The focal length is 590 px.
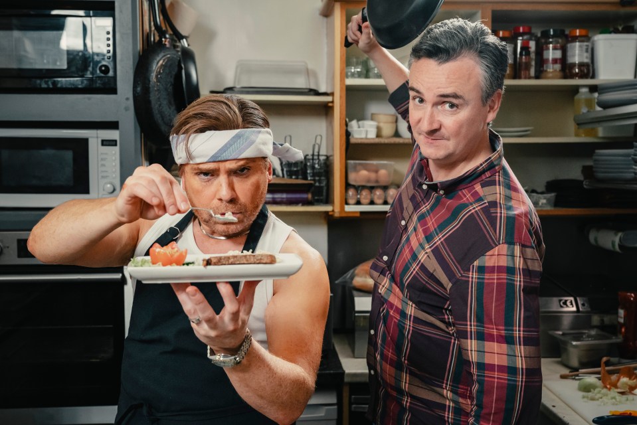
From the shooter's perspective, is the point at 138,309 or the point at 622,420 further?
the point at 622,420

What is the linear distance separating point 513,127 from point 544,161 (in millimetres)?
326

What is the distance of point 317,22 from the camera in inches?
138

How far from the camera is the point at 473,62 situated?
167cm

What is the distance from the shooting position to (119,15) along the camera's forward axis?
2.46 metres

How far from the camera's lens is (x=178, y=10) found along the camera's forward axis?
3133 mm

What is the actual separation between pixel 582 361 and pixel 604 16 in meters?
1.91

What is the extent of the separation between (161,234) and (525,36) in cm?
231

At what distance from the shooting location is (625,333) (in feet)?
9.59

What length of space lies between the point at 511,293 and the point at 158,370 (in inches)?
38.7

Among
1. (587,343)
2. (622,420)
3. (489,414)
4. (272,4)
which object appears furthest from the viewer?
(272,4)

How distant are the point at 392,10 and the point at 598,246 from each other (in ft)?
7.61

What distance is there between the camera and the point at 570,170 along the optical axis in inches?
140

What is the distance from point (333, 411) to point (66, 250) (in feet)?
5.72

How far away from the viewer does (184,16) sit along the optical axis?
317 cm

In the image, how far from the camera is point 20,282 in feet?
8.09

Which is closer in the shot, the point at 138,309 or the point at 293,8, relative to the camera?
the point at 138,309

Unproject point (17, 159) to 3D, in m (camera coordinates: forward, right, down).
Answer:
(2.50, -1.27, -0.23)

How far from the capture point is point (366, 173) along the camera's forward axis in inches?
123

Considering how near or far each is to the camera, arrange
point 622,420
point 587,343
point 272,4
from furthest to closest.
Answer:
point 272,4 → point 587,343 → point 622,420

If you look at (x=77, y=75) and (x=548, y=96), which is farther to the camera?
(x=548, y=96)

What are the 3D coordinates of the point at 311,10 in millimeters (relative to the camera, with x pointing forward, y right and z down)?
(3480, -39, -1188)

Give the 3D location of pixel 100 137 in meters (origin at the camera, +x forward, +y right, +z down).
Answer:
(2.52, -0.93, -0.32)
